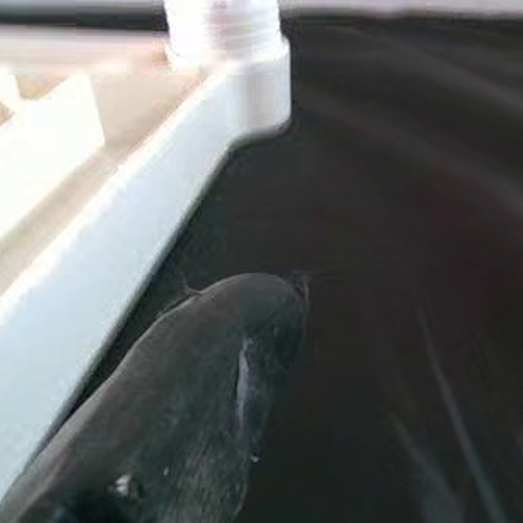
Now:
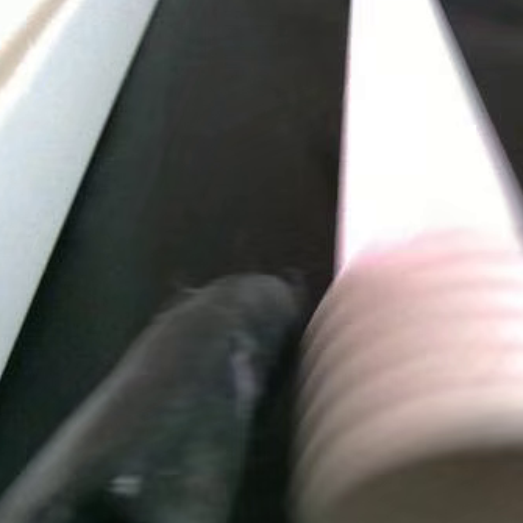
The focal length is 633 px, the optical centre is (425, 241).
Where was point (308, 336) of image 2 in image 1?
on the gripper
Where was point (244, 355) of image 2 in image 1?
on the gripper
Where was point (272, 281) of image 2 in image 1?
on the gripper
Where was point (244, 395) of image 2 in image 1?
on the gripper
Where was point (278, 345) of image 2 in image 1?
on the gripper
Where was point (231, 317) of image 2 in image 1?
on the gripper
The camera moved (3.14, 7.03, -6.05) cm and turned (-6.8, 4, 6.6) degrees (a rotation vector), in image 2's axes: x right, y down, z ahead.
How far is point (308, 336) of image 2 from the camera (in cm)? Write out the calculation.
Match in image 1: it moves with the camera, so can't triangulate
Depth ≈ 9.4 cm
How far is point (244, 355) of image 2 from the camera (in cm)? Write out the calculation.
Match in image 1: it moves with the camera, so can't triangulate
Depth ≈ 7.4 cm
